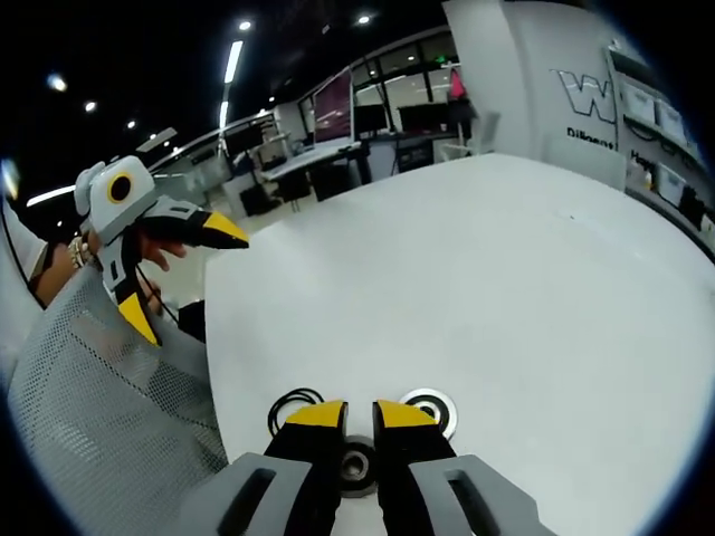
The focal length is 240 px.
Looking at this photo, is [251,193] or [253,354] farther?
[251,193]

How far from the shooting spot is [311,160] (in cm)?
54.6

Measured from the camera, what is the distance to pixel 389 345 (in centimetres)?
19.2

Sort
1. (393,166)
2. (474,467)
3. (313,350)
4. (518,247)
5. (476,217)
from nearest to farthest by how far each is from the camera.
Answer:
(474,467) → (313,350) → (518,247) → (476,217) → (393,166)

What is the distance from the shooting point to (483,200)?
1.289 feet

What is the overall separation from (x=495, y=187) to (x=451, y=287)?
1.269ft

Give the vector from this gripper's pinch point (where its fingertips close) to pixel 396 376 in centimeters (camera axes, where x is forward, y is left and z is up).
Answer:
(4.2, -2.3, -0.8)

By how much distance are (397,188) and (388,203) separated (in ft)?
0.345

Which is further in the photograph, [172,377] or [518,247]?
[518,247]

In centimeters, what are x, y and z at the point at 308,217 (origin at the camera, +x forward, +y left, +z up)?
(48.2, 11.0, 14.4)

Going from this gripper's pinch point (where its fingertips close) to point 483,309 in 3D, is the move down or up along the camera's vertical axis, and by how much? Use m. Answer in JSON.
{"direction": "up", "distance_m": 0.038}

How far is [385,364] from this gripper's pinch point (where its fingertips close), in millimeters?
55

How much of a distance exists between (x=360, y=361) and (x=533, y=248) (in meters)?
0.264

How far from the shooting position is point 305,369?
0.621ft

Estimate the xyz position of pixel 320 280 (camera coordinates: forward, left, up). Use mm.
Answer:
(286, 49, 5)

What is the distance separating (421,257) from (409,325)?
108 mm

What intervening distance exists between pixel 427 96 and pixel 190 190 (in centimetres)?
488.6

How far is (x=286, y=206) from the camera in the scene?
3.268 metres

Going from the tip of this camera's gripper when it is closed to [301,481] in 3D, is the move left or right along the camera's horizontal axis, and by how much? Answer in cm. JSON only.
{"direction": "left", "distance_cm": 1.9}

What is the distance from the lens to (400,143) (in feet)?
5.914

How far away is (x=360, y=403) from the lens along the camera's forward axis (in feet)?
0.511

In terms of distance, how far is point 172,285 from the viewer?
2072 mm

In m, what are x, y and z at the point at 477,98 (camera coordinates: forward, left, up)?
(1.504, -1.109, 1.761)

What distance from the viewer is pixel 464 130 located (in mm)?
1859

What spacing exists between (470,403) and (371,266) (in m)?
0.195

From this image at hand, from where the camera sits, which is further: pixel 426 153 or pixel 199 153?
pixel 199 153

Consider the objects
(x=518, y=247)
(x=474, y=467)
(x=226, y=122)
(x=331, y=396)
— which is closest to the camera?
(x=474, y=467)
